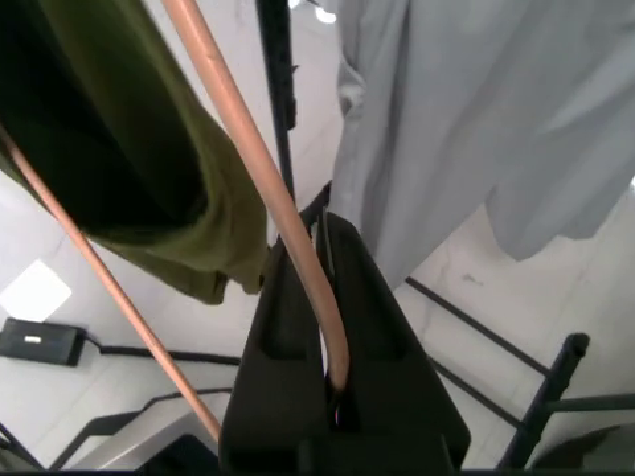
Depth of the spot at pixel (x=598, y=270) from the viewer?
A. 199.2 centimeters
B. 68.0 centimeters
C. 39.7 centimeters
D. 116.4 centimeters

D

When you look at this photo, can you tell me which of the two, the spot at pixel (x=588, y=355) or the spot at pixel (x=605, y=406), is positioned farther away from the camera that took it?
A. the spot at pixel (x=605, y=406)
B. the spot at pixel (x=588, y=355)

B

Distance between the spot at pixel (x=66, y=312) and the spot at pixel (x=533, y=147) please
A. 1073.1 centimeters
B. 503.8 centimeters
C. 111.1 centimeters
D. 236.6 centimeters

C

